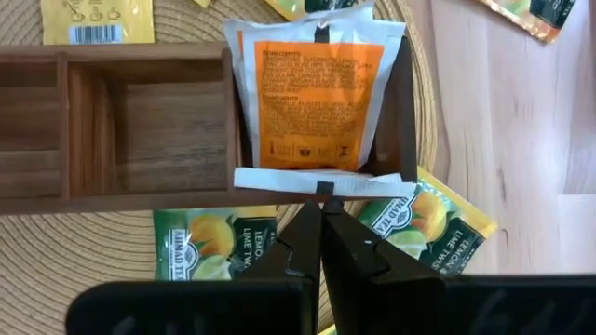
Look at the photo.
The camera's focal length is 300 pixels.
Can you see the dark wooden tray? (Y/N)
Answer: Y
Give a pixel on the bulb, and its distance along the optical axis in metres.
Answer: There isn't a bulb in this view.
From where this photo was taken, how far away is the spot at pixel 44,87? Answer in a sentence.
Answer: Relative to the camera, the spot at pixel 44,87 sits at a depth of 0.173 meters.
